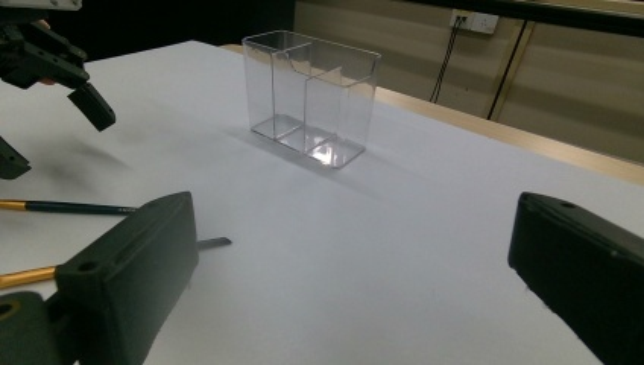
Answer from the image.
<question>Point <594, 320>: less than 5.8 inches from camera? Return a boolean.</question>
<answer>True</answer>
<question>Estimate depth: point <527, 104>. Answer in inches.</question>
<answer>Looks like 52.6 inches.</answer>
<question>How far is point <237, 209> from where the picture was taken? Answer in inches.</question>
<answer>Looks like 10.7 inches.</answer>
